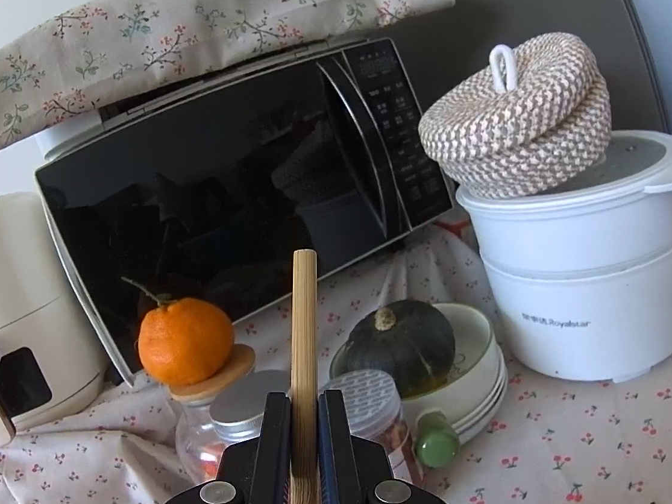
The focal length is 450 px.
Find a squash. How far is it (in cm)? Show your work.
Pixel: (407, 339)
Edges: (351, 331), (453, 362)
Apparent size = sqrt((453 - 351)^2 + (362 - 331)^2) = 107 px
Physical size: about 9.3 cm
Depth = focal length * physical size / apparent size = 450 * 9.3 / 107 = 39.1 cm
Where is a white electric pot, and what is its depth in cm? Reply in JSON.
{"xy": [595, 266], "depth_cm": 28.4}
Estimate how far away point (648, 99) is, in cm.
37.7
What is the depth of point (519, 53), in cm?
33.6
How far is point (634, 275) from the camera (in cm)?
27.3
